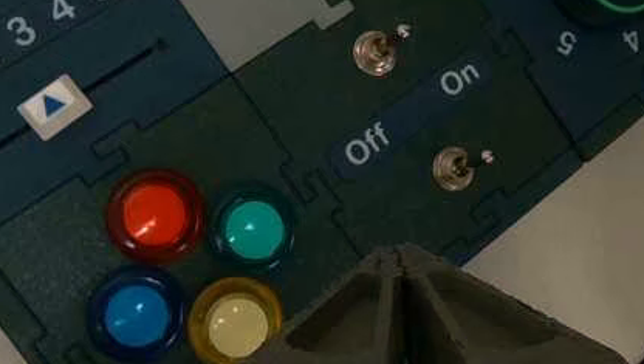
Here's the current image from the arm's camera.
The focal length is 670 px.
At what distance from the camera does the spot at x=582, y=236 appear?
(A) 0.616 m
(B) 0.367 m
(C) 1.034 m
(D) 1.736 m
(B) 0.367 m
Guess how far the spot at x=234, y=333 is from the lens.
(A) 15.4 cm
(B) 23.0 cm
(B) 23.0 cm
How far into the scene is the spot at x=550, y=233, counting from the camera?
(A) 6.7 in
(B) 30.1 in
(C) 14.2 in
(C) 14.2 in
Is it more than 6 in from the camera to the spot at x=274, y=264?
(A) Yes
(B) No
(A) Yes
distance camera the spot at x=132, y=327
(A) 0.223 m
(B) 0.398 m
(A) 0.223 m
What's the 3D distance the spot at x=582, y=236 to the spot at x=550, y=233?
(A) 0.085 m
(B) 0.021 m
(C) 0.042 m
(B) 0.021 m
